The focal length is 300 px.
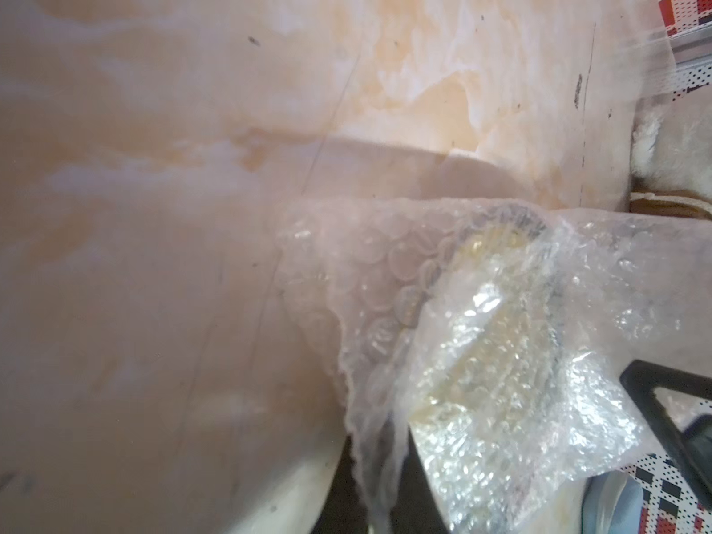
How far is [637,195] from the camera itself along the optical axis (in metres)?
0.298

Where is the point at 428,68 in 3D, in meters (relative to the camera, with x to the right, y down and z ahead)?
(0.027, -0.067, 0.106)

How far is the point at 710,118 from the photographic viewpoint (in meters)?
0.255

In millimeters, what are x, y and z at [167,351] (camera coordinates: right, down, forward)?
(-41, 17, 68)

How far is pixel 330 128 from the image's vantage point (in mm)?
85

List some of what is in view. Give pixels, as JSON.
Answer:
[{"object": "bubble wrap", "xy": [504, 370]}]

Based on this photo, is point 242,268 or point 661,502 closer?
point 242,268

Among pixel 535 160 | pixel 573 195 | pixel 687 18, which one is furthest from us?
pixel 687 18

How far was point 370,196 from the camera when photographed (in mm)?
96

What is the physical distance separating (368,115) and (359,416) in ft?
0.265

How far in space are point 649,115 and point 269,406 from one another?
1.392ft

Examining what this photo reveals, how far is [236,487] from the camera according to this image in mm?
81

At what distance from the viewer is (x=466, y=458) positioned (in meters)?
0.118

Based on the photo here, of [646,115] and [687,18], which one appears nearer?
[646,115]

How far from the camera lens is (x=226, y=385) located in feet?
0.251

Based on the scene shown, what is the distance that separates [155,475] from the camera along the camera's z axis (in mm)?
70

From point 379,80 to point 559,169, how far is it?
0.510 feet

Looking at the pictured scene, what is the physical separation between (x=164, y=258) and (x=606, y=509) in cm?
47.0
